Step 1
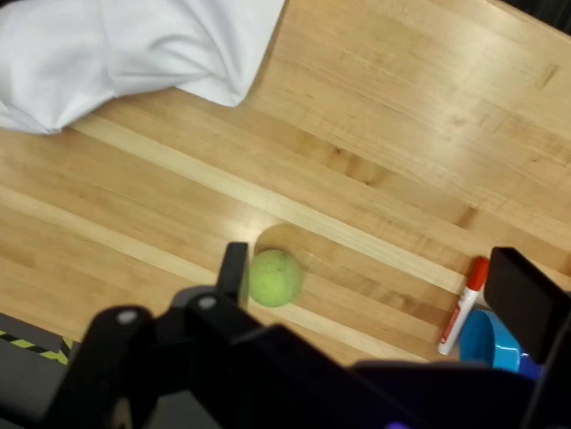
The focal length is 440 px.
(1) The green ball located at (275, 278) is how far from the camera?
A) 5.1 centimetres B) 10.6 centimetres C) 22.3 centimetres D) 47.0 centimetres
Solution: D
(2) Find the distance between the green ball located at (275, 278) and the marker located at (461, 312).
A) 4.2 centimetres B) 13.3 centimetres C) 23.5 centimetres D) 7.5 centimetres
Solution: C
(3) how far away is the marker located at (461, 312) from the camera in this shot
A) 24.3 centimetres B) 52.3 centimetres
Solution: B
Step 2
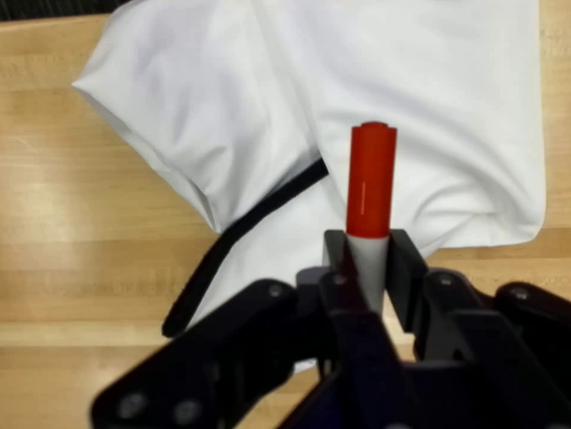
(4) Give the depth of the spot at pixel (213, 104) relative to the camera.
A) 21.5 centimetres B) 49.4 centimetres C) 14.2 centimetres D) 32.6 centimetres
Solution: D
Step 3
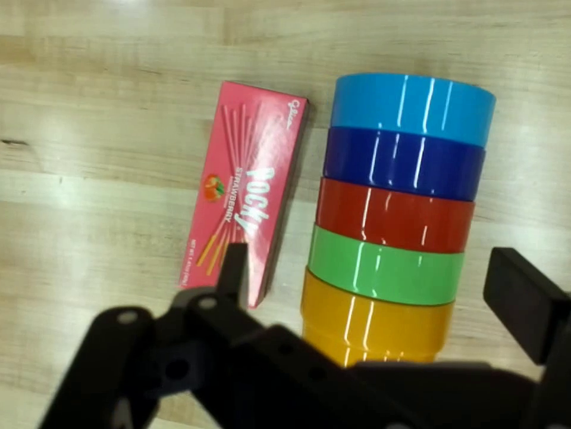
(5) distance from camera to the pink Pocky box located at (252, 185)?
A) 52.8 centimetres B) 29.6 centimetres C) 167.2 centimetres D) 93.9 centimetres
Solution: B
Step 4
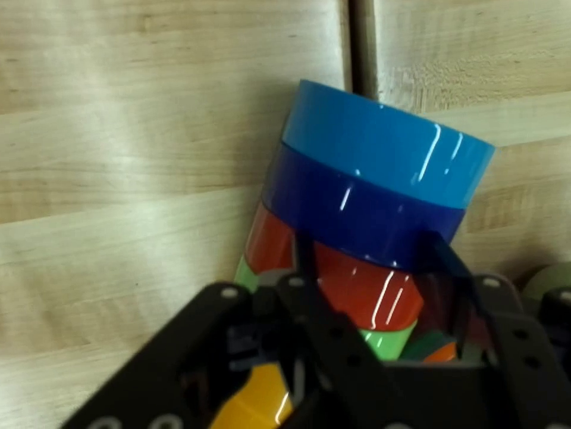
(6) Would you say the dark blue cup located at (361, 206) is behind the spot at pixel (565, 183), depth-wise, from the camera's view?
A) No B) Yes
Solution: A
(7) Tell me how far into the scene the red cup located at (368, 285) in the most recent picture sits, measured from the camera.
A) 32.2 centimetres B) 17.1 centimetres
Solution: B
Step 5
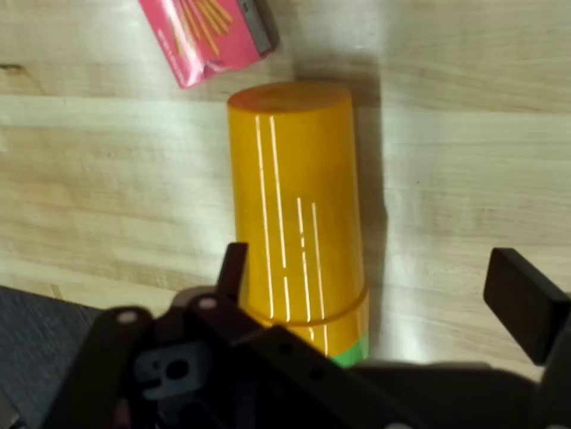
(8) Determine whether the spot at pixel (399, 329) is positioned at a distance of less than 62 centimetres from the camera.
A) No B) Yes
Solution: B
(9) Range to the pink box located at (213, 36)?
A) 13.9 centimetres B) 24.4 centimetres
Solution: B
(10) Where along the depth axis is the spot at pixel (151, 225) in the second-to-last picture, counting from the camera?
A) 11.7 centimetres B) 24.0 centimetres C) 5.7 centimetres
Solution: B
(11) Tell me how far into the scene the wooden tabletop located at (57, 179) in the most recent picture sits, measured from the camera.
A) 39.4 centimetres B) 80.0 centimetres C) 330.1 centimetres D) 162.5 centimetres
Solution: A
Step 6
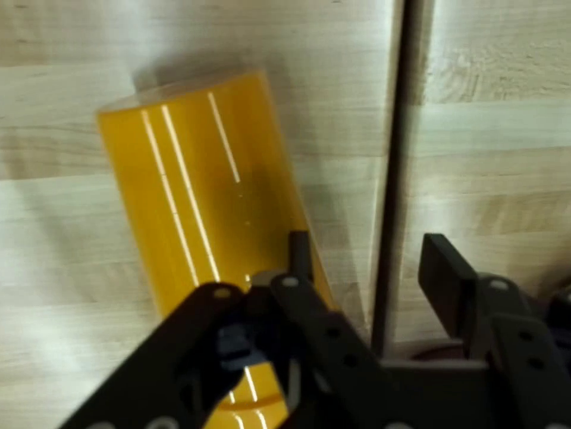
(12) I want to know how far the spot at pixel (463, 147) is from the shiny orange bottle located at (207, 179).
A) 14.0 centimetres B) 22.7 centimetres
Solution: A
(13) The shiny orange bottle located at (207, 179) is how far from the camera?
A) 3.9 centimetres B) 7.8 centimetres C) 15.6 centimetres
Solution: C
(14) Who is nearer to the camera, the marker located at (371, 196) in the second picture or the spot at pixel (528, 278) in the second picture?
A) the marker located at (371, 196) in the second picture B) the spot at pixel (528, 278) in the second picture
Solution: A
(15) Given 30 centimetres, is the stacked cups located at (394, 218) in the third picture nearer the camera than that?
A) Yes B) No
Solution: A
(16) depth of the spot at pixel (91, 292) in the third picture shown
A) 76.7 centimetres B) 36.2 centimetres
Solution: B
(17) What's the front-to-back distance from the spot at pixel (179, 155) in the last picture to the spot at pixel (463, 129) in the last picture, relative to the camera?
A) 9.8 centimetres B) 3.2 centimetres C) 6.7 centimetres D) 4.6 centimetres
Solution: C
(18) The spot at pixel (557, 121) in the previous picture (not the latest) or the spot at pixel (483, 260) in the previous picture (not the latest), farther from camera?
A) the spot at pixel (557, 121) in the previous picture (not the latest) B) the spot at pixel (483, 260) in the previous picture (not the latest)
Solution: B
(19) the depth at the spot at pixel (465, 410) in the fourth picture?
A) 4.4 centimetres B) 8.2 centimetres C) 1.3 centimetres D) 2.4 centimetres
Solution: B
